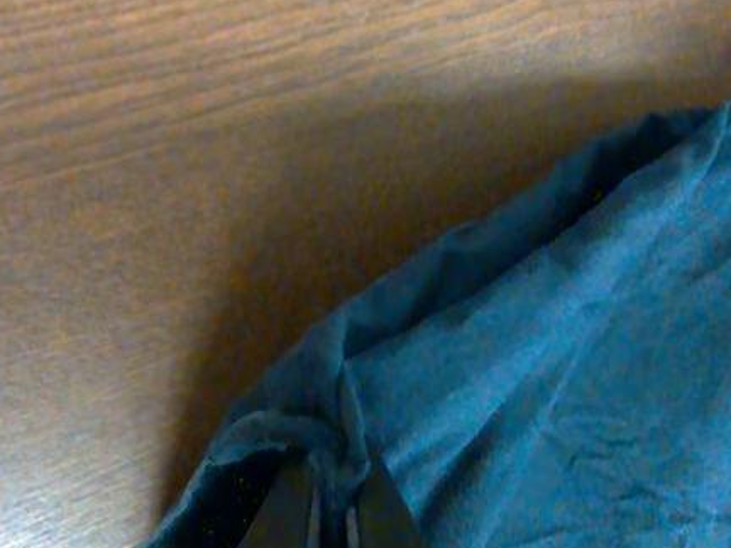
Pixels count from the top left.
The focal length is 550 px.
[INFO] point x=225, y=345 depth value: 204 mm
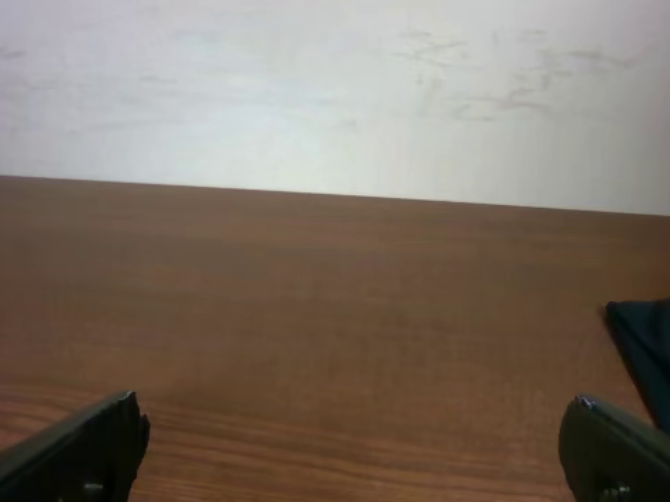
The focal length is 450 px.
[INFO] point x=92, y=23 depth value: 571 mm
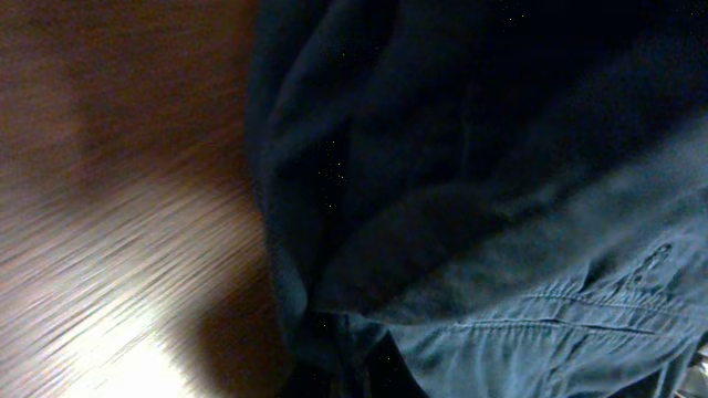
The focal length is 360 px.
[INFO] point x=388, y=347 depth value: 71 mm
